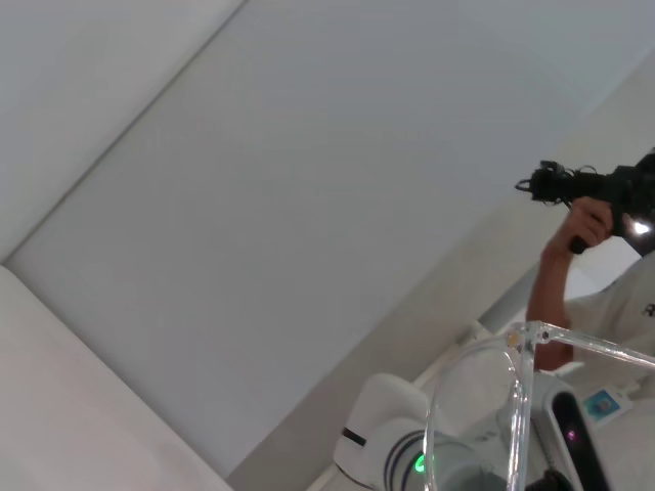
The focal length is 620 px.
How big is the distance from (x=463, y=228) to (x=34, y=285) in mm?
537

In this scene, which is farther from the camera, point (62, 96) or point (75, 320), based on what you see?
point (75, 320)

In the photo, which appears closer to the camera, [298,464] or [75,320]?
[75,320]

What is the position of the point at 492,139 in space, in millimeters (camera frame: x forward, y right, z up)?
(748, 205, 130)

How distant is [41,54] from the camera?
1.738 feet

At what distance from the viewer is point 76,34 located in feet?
1.79

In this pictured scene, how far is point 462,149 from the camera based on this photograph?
750mm

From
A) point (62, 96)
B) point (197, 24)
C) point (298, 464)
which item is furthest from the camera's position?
point (298, 464)

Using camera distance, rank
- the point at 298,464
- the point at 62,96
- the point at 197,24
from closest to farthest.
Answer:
the point at 62,96
the point at 197,24
the point at 298,464

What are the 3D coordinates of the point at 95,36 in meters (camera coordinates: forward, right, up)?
(0.573, -0.205, 0.193)

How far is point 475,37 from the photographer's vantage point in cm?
74.1

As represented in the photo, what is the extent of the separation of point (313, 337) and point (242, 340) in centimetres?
8.9

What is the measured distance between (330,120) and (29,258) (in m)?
0.41

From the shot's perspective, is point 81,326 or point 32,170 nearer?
point 32,170

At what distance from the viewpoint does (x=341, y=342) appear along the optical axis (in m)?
0.77

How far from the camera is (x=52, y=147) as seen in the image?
667 mm

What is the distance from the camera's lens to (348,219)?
0.76 metres

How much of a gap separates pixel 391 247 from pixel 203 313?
0.25 m

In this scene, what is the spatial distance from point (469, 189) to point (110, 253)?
45.0 centimetres

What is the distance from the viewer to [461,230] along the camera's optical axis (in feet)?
2.49

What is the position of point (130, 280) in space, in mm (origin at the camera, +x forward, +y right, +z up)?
(783, -238, -40)

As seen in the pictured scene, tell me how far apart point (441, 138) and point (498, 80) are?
0.09 m

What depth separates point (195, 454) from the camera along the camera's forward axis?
0.77m
